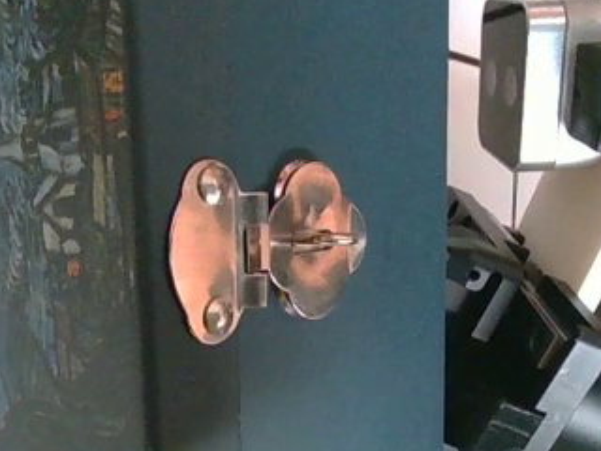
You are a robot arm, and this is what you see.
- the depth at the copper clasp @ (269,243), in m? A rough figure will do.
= 0.10
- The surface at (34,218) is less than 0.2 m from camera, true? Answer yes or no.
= Yes
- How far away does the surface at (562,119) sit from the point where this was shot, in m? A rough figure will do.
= 0.18
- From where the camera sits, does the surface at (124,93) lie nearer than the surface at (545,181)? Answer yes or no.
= Yes
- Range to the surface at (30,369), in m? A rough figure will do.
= 0.10
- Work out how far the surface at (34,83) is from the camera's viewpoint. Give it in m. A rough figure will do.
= 0.10
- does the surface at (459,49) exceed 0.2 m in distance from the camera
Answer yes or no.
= Yes
